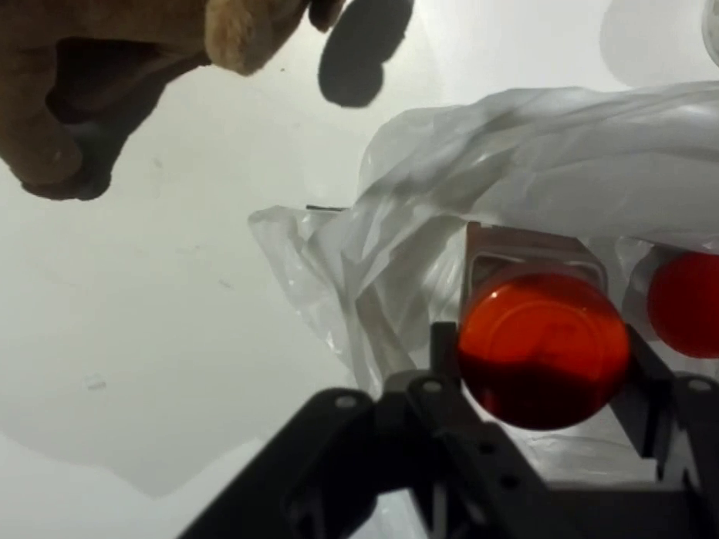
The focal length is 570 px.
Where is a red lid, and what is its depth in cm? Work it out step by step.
Pixel: (541, 334)
Opposite edges: (538, 272), (549, 429)
Size in the image = sqrt((549 - 538)^2 + (429 - 272)^2) = 157 px
Real size ≈ 4.2 cm
Distance = focal length * real size / size in the image = 570 * 4.2 / 157 = 15.2 cm
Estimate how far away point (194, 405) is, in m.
0.297
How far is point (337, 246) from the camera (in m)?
0.187
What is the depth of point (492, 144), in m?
0.178
